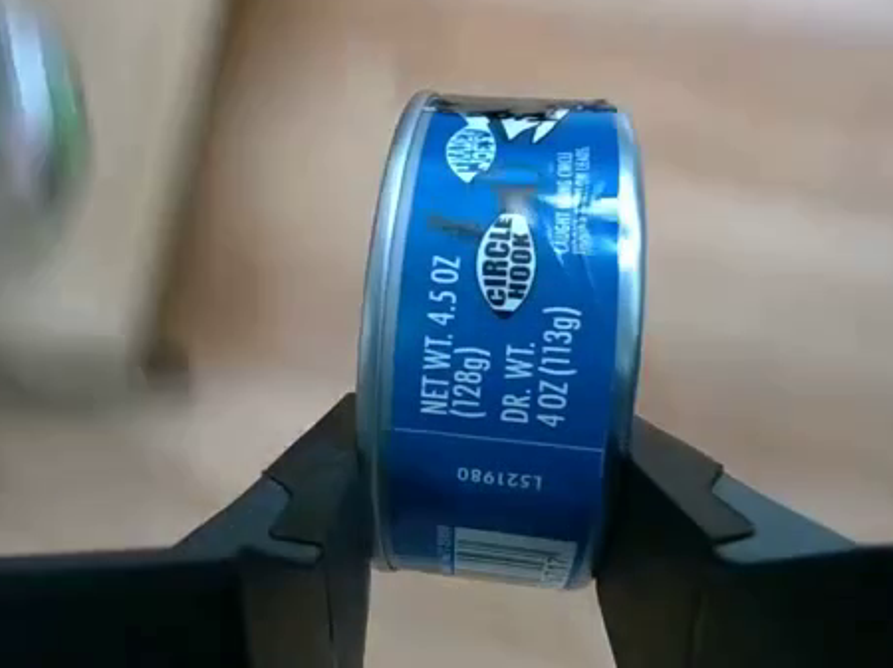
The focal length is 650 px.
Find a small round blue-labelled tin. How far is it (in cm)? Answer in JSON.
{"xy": [505, 268], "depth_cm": 7.7}
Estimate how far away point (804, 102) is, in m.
0.20
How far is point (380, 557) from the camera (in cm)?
8.9
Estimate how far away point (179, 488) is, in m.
0.25
